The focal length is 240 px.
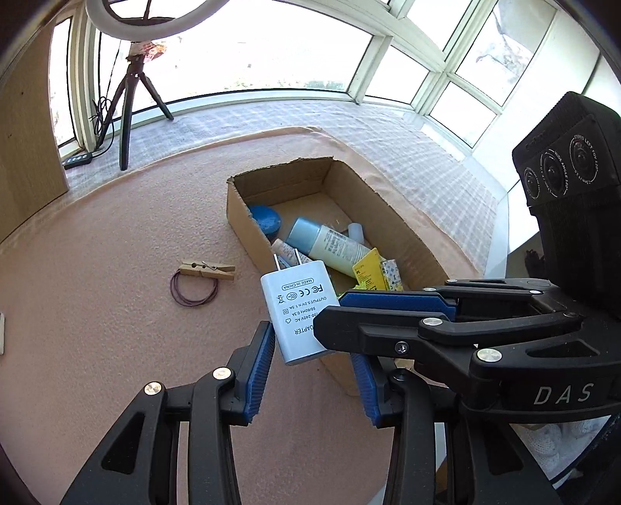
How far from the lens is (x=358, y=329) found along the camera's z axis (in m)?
0.09

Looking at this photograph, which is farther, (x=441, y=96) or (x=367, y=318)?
(x=441, y=96)

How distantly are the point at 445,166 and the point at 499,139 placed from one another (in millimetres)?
781

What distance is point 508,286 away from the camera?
9.7 centimetres

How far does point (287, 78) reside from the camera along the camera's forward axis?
56.3 cm

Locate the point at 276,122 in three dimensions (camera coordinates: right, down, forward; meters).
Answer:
(-0.082, -0.328, 0.479)

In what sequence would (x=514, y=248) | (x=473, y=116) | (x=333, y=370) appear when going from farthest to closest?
(x=473, y=116) > (x=514, y=248) > (x=333, y=370)

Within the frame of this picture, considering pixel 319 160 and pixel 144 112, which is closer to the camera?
pixel 319 160

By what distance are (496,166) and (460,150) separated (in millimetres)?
291

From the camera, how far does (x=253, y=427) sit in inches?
6.75

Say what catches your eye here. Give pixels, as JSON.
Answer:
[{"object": "hair tie", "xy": [192, 290]}]

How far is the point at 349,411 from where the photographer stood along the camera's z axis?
203 millimetres

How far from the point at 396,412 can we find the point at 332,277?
0.713 ft

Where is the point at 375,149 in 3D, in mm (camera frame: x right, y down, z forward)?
(162, -296, 550)

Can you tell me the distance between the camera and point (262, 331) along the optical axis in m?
0.11

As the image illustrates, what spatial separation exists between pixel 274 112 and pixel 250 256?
454 millimetres

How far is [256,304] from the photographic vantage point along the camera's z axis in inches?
9.38

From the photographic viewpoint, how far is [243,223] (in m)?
0.24
